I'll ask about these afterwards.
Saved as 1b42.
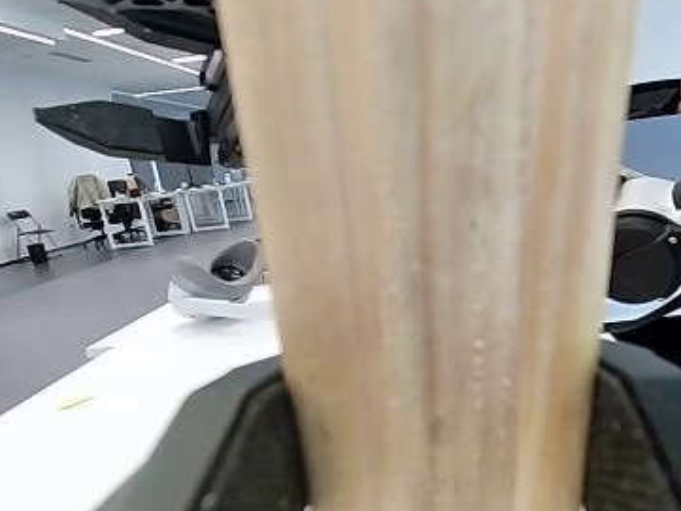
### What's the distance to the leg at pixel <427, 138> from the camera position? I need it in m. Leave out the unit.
0.064

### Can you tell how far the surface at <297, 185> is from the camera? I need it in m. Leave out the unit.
0.069

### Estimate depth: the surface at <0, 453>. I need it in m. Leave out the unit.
0.571

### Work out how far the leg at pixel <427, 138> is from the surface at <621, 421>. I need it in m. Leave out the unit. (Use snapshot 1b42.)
0.041

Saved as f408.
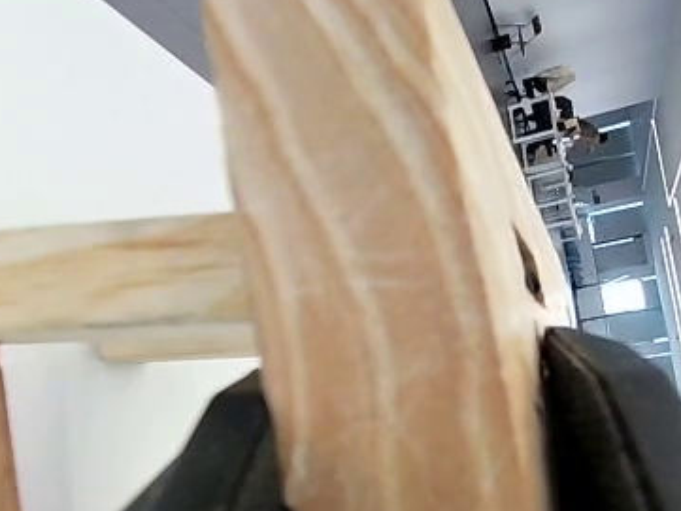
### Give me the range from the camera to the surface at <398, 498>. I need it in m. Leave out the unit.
0.060

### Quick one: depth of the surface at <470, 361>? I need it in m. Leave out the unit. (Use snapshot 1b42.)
0.068

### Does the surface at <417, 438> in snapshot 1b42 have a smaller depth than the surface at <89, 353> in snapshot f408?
Yes

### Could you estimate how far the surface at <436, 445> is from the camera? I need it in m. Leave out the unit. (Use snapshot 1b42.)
0.072

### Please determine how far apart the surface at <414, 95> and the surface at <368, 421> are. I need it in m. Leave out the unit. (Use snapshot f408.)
0.040

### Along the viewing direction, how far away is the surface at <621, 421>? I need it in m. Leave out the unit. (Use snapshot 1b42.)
0.064

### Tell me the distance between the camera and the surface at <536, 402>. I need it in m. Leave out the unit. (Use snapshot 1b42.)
0.069

